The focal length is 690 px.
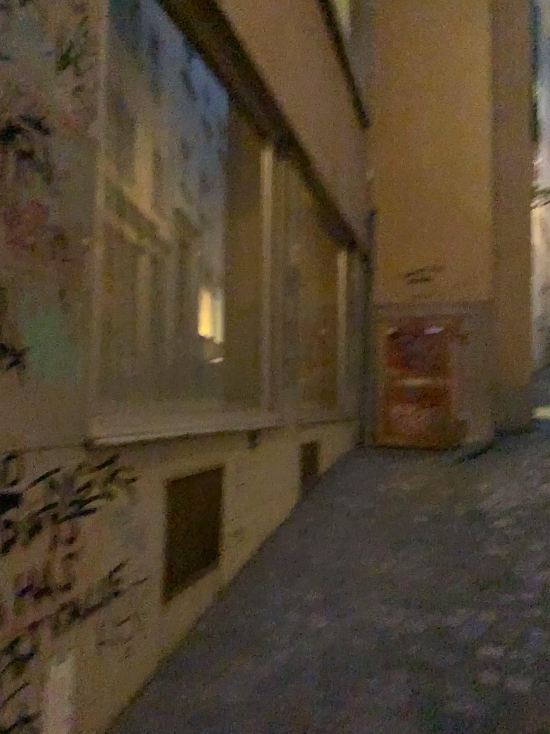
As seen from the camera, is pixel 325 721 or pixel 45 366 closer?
pixel 45 366

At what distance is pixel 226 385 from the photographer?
11.5ft

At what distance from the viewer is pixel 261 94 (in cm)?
353

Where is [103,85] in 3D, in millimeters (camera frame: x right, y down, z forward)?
(-467, -766, 1856)

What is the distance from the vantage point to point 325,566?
127 inches

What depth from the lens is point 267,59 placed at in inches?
129

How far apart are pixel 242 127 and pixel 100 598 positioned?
2.62 meters

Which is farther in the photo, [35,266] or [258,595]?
[258,595]

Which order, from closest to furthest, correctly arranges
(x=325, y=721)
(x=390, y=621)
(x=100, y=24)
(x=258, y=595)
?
(x=100, y=24)
(x=325, y=721)
(x=390, y=621)
(x=258, y=595)

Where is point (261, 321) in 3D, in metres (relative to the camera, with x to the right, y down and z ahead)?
(-0.08, -0.26, 3.91)

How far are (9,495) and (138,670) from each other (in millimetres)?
919

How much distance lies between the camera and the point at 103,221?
235cm

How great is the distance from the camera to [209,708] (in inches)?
80.4

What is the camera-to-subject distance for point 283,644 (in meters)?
2.46

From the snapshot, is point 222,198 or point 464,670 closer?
point 464,670

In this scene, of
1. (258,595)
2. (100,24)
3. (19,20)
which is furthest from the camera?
(258,595)

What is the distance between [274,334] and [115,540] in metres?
2.21

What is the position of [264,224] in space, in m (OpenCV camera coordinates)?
(-0.06, -0.82, 3.96)

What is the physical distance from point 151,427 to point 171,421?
15 centimetres

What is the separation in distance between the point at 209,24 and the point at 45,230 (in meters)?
1.63

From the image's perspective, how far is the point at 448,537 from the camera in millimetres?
3562

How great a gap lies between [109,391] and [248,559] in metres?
1.52

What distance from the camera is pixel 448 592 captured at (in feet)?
9.45
